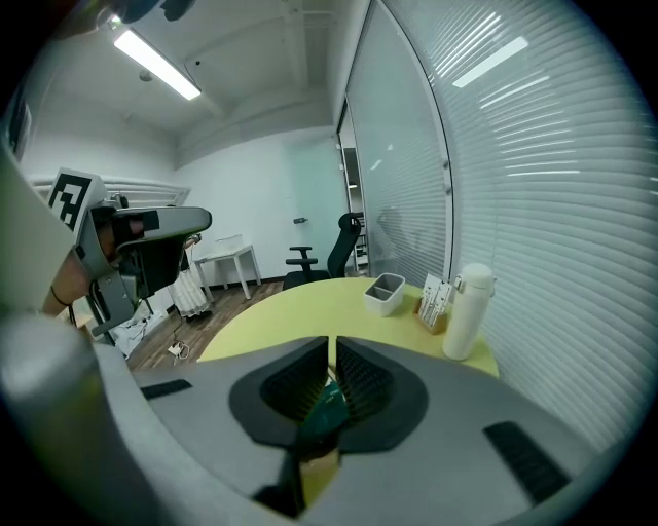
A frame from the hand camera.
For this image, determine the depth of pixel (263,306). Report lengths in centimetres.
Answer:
56.3 cm
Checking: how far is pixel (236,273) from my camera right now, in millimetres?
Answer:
2283 mm
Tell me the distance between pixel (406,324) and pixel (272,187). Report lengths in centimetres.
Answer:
232.6 cm
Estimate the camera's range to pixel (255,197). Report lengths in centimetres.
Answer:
206.6 cm
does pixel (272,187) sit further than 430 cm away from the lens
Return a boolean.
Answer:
false
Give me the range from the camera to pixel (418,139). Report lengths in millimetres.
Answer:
507 mm
